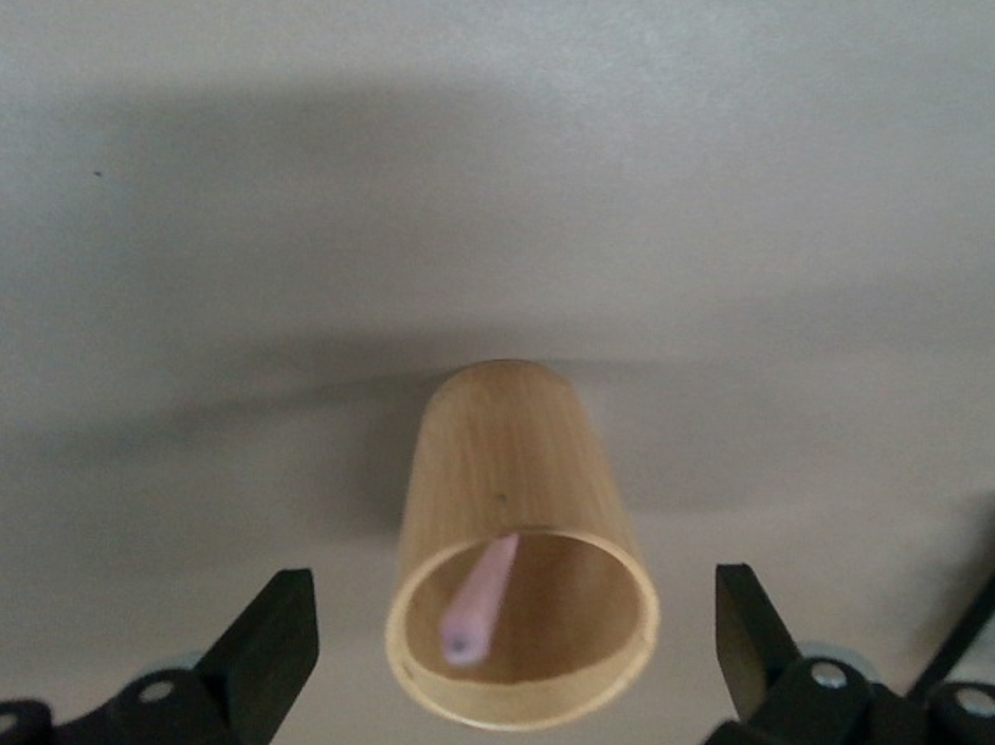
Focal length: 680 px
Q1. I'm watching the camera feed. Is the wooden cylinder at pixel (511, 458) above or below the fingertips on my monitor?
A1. above

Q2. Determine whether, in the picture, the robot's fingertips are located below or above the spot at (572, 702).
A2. above

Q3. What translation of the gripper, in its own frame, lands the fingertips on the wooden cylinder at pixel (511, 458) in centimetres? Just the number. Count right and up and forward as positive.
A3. (-0.7, 0.5, 7.7)

